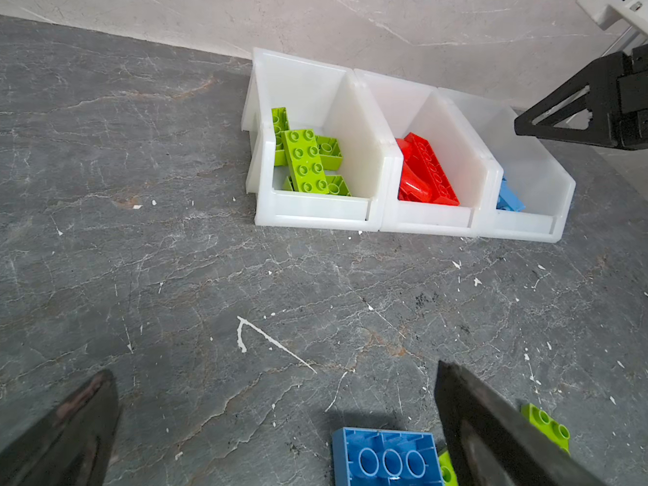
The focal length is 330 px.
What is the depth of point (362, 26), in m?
0.523
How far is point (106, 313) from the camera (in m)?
0.228
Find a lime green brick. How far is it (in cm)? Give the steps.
Position in the image: (309, 181)
Opposite edges: (297, 130), (312, 192)
Apparent size = √((312 − 297)² + (192 − 130)²) = 64 px
Real size ≈ 5.9 cm
Distance = focal length × real size / apparent size = 330 × 5.9 / 64 = 30.4 cm
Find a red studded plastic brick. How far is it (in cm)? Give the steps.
Position in the image: (420, 155)
Opposite edges: (408, 134), (445, 204)
Apparent size = √((445 − 408)² + (204 − 134)²) = 79 px
Real size ≈ 9.4 cm
Distance = focal length × real size / apparent size = 330 × 9.4 / 79 = 39.3 cm
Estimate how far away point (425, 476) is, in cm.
20.6
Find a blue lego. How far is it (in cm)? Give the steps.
Position in the image: (387, 466)
Opposite edges: (333, 462), (438, 464)
Apparent size = √((438 − 333)² + (464 − 462)²) = 105 px
Real size ≈ 6.8 cm
Distance = focal length × real size / apparent size = 330 × 6.8 / 105 = 21.4 cm
